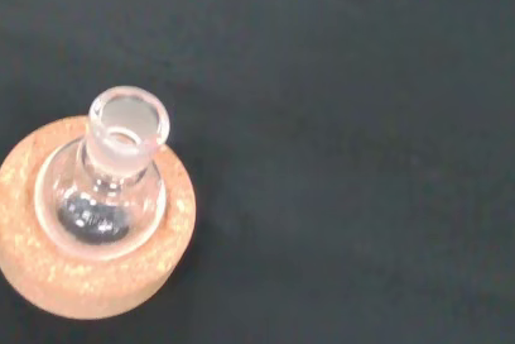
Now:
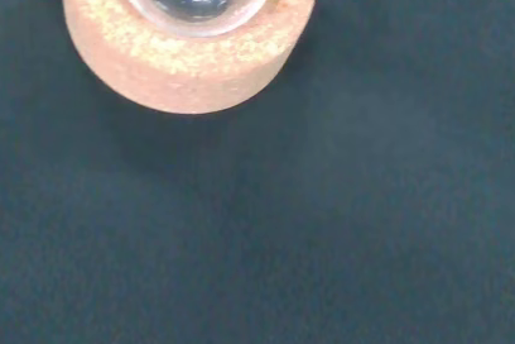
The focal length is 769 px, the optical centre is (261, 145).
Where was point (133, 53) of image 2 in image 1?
[49, 280]
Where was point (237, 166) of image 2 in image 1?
out of view
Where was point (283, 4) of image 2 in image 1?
[170, 230]
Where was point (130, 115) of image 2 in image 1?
[46, 324]
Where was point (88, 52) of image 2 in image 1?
[13, 277]
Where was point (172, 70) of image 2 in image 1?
[81, 290]
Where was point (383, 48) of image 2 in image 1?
[253, 250]
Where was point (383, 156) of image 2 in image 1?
[255, 341]
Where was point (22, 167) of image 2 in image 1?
out of view
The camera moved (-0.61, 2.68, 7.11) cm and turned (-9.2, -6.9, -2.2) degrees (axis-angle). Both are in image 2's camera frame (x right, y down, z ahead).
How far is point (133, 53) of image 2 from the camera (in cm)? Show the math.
In image 1: (49, 280)
Lens distortion: small
Corrected for the turn = (49, 280) rotated by (9.2, 6.9, 2.2) degrees = (146, 147)
Disparity in y = 147 - 53 = 94 px
Pixels from centre = 147 - 145 = 2 px
Depth = (focal length * move down - pixels from centre * move ahead) / disparity = (769 * 2.68 - 2 * 7.11) / 94 = (2060.92 - 14.22) / 94 = 2046.7 / 94 = 21.8 cm
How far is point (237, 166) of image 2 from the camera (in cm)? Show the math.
In image 1: out of view, so can't triangulate
Estimated depth: about 24.9 cm
